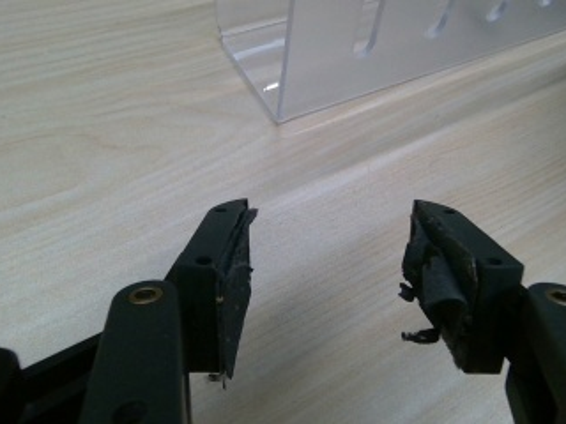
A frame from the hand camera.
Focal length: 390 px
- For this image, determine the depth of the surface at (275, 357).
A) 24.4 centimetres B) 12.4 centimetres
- B) 12.4 centimetres
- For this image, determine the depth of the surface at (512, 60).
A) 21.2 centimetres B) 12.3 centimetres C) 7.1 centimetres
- A) 21.2 centimetres
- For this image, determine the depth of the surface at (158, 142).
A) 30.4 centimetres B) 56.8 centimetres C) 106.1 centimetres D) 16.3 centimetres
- D) 16.3 centimetres
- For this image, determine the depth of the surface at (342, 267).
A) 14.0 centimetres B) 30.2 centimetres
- A) 14.0 centimetres
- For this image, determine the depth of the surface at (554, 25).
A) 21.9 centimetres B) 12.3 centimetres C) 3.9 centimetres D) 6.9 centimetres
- A) 21.9 centimetres
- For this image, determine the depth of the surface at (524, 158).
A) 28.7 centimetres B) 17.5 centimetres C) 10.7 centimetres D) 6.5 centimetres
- B) 17.5 centimetres
